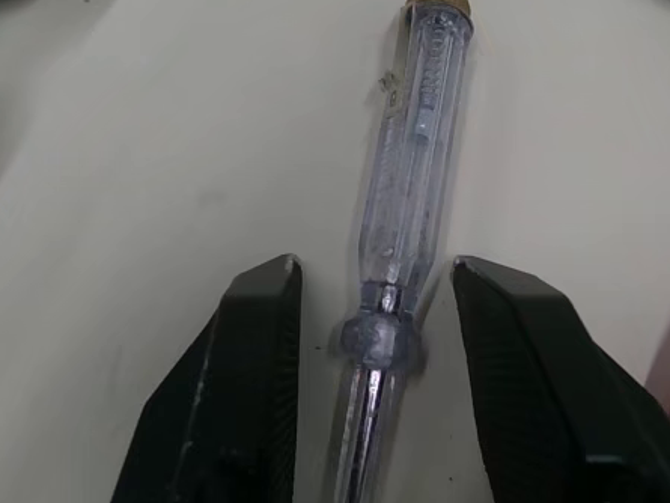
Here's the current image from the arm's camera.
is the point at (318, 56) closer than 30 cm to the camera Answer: Yes.
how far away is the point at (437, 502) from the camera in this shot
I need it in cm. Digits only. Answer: 9.3
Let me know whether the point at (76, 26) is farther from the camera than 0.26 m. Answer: No.
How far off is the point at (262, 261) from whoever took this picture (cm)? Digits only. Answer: 10.1
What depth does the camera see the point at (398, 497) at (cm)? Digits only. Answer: 9.3
